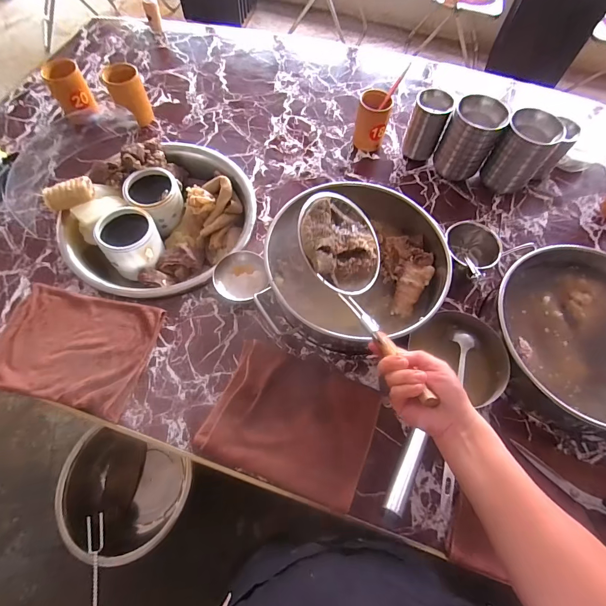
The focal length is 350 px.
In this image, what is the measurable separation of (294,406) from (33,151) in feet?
3.075

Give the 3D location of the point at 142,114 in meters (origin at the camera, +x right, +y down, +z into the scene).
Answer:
(-0.434, -0.509, 0.956)

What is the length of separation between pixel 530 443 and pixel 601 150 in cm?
83.6

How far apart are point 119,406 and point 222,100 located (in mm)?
881

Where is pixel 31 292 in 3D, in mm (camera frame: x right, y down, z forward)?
(-572, -22, 746)

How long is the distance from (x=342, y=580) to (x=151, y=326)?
54.6cm

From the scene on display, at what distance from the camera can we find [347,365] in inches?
27.63

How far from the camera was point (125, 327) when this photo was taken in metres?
0.713

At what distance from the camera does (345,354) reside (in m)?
0.710

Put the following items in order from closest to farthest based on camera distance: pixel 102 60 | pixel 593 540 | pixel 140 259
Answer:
1. pixel 593 540
2. pixel 140 259
3. pixel 102 60

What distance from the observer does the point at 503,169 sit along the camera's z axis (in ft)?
2.809

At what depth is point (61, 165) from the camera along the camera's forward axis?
91.0cm

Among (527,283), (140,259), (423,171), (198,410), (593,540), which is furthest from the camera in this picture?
(423,171)

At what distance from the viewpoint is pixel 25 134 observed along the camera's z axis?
3.161ft

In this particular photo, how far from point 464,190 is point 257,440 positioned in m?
0.781

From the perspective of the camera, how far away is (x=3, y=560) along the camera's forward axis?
1.209 metres

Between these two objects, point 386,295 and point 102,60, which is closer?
point 386,295

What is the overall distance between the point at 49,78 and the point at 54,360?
711 millimetres

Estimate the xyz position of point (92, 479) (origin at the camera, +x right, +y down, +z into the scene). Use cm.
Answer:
(-63.0, 52.7, 105.7)

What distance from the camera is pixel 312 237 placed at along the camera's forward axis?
1.940 ft

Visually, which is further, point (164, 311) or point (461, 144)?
point (461, 144)

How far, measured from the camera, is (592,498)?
1.963ft

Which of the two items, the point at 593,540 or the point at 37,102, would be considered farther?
the point at 37,102
